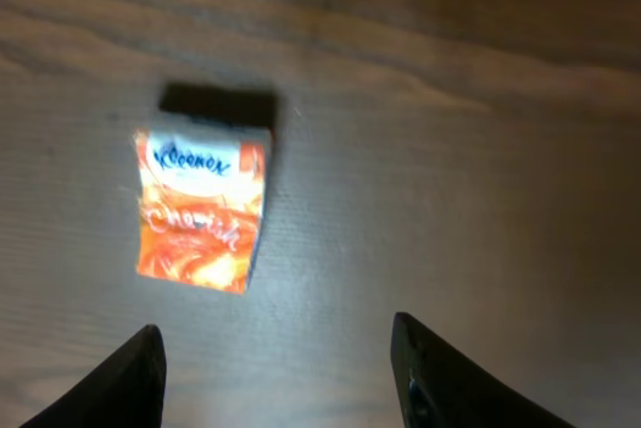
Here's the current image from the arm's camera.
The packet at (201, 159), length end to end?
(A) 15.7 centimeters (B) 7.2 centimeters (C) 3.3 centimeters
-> (B) 7.2 centimeters
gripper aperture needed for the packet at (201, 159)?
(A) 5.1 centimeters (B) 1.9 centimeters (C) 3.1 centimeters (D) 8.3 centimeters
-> (A) 5.1 centimeters
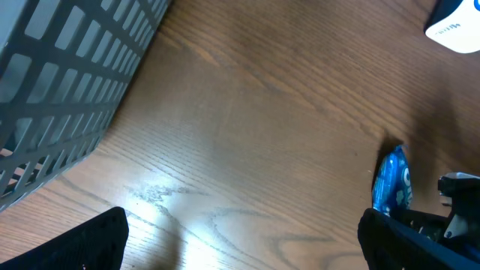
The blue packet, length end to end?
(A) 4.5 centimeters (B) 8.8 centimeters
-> (B) 8.8 centimeters
